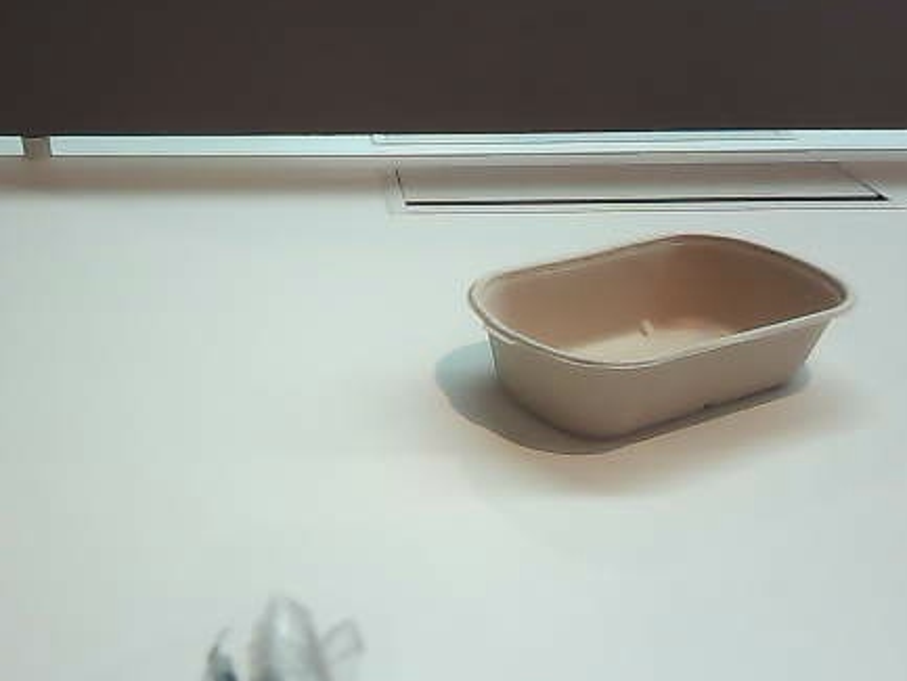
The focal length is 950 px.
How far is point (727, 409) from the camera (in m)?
0.464
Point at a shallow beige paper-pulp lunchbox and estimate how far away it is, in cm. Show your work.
Position in the image: (618, 340)
Edge pixels: (496, 367), (847, 292)
Apparent span = √((847 - 496)² + (367 - 292)²) = 359 px
True span ≈ 18.1 cm
Distance from the camera = focal length · true span / apparent span = 950 · 18.1 / 359 = 47.9 cm
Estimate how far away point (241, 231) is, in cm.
68.9
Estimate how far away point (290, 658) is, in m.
0.318
